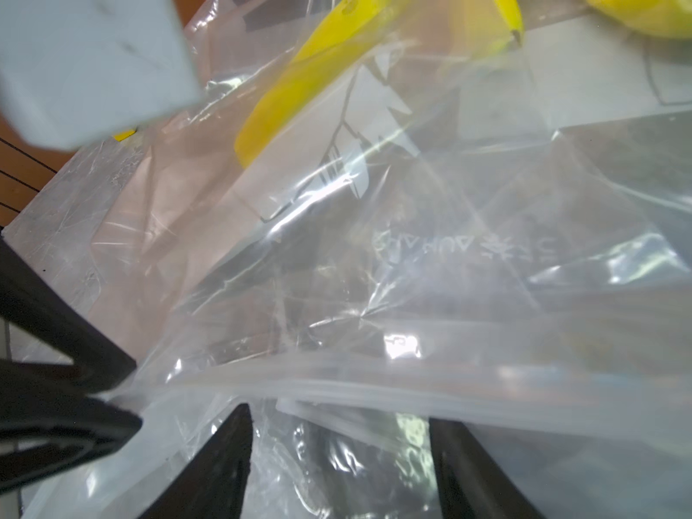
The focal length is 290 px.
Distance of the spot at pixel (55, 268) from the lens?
26.8 cm
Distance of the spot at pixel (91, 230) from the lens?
27.3 cm
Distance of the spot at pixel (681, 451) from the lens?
8.3 cm
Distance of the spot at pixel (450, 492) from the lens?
8.3 cm
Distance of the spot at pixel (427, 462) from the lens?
10.4 cm
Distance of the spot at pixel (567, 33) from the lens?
13.7 cm
